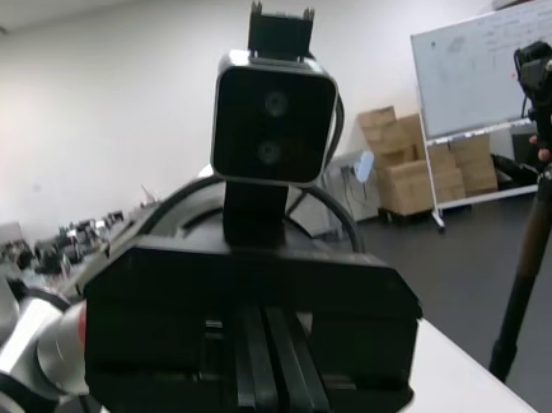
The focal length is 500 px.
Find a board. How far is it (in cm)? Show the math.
Pixel: (468, 75)
Edge pixels: (479, 17), (505, 121)
Size in pixels = √((505 − 479)² + (121 − 17)²) = 107 px
True size ≈ 93.0 cm
Depth = focal length × true size / size in pixels = 500 × 93.0 / 107 = 434.6 cm
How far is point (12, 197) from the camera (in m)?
4.898
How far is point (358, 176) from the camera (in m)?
4.805
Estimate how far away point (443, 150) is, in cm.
464.0
